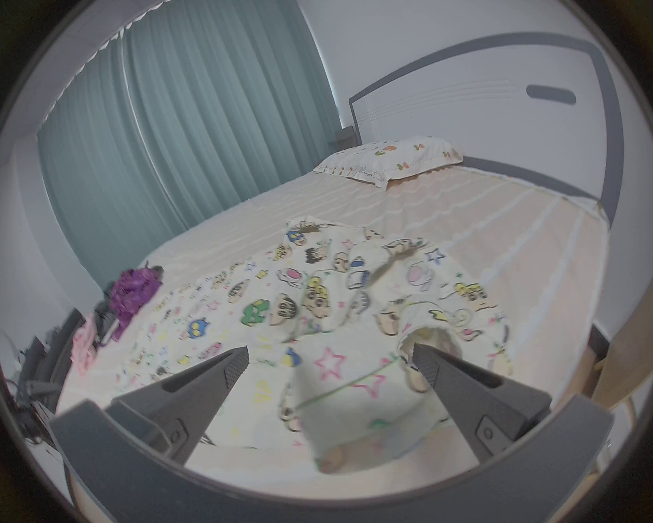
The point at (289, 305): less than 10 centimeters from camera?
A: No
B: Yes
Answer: A
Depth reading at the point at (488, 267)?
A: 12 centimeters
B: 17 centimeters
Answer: B
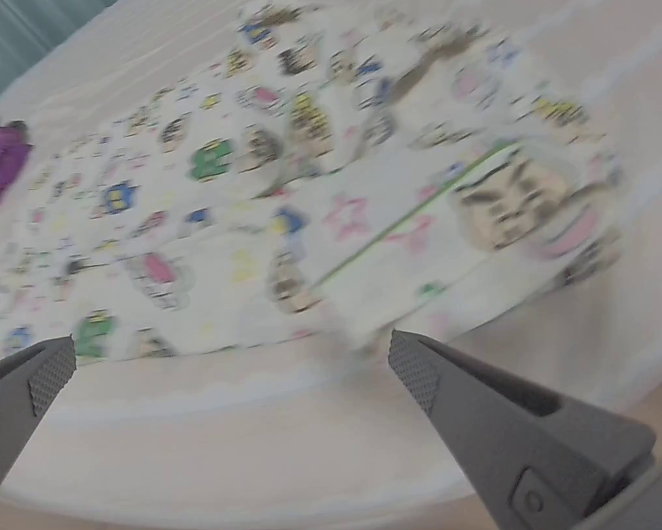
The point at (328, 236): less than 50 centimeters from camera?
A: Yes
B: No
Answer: A
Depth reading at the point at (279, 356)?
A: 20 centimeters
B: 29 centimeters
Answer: A
